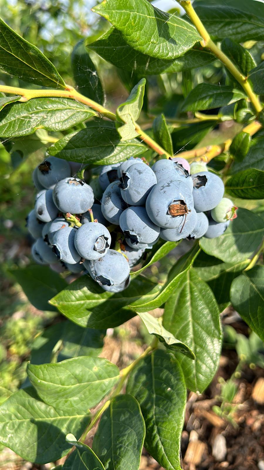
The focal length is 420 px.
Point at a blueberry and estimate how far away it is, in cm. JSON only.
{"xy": [170, 204], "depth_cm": 13.4}
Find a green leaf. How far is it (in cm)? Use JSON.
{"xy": [143, 61], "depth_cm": 16.8}
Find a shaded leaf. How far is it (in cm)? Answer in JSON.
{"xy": [195, 328], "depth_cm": 18.1}
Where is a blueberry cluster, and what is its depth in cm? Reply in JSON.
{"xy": [121, 214], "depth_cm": 14.6}
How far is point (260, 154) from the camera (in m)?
0.180
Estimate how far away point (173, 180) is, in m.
0.138
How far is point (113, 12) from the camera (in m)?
0.127
